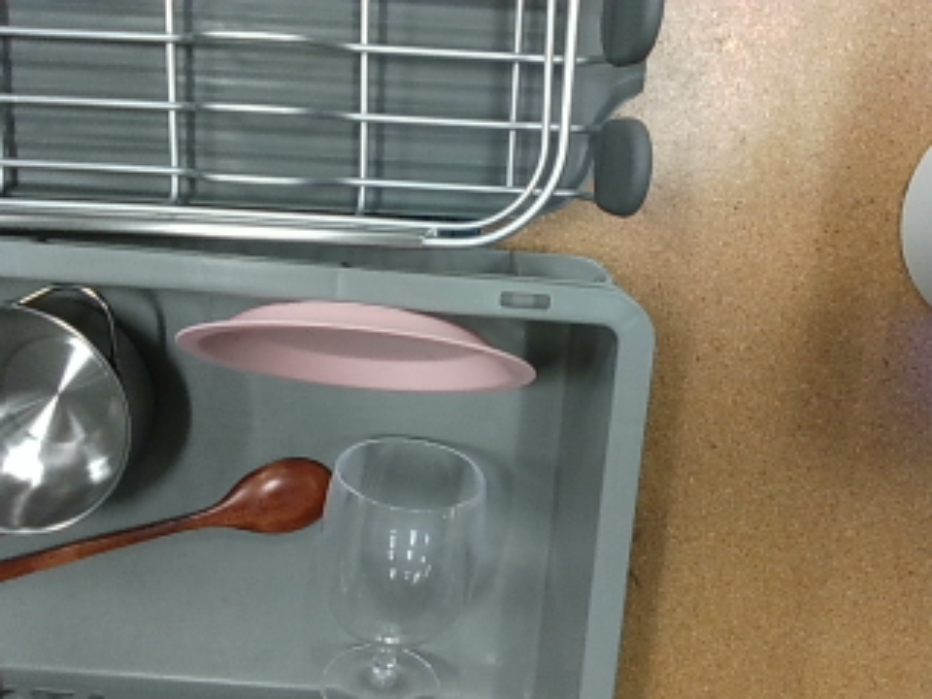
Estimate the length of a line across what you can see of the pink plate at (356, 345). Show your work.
True size ≈ 14.4 cm
Edge pixels: (192, 327), (527, 364)
Size in the image = √((527 - 192)² + (364 - 327)²) = 337 px
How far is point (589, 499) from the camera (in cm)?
41.8
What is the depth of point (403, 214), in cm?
45.6
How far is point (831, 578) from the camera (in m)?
0.579
